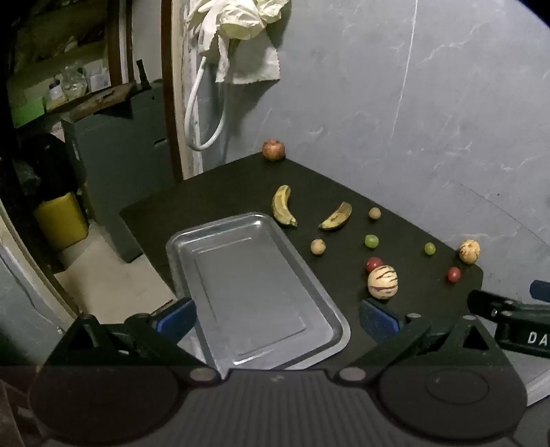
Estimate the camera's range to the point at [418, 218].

53.5cm

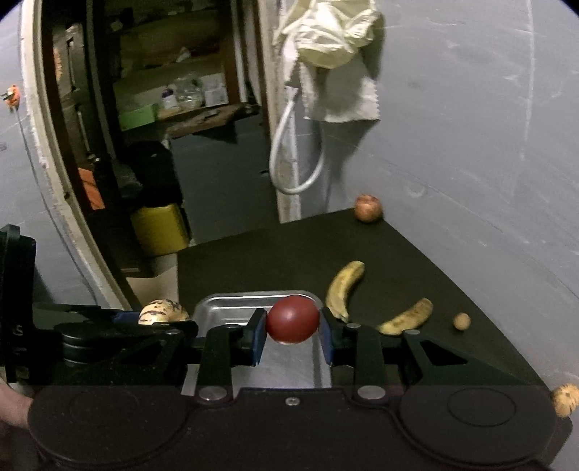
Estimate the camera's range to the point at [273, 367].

34.7cm

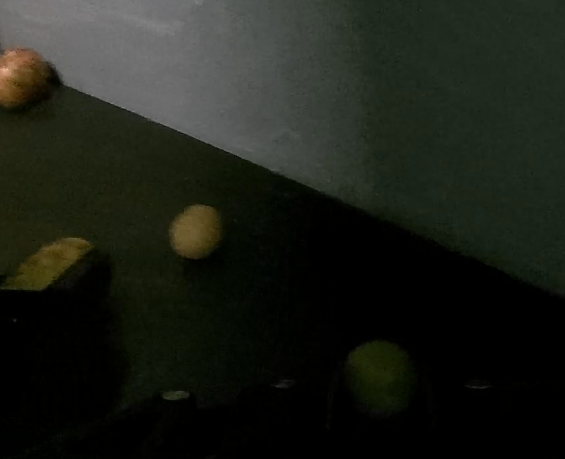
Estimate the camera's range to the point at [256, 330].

22.2cm

